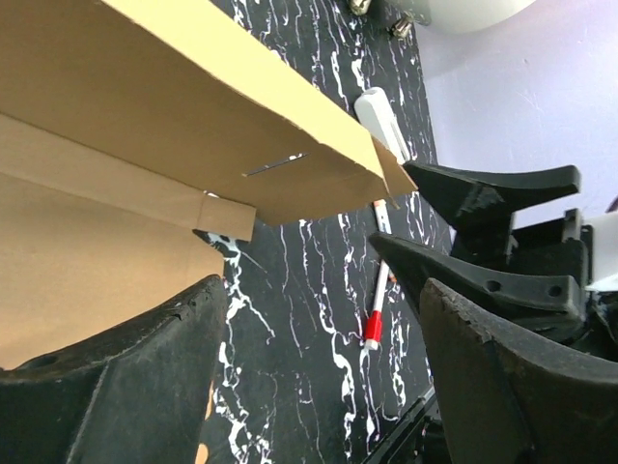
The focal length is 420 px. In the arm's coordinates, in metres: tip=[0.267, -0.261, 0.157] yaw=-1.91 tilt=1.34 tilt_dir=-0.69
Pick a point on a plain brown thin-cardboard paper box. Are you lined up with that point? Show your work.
Plain brown thin-cardboard paper box: at (131, 120)
Going straight down, the gripper lands at: (107, 308)
Error right in the picture ≈ -0.032 m, after correcting for the viewing angle (in raw pixels, the point is right of the landing spot)
Error up in the picture ≈ 0.079 m
Picture right, in the arm's axes = (cos(yaw), sin(yaw)) = (cos(-1.91), sin(-1.91)) = (-0.333, -0.943)
Picture up, in the arm's axes = (-sin(yaw), cos(yaw)) = (0.943, -0.333)
Move = error right * picture right + error up * picture up = -0.032 * (-0.333, -0.943) + 0.079 * (0.943, -0.333) = (0.085, 0.004) m
New position = tip + move = (0.267, -0.261) + (0.085, 0.004) = (0.352, -0.257) m
Distance to move = sqrt(0.085^2 + 0.004^2) = 0.085 m
Lined up (within 0.02 m)? 0.085 >= 0.02, so no
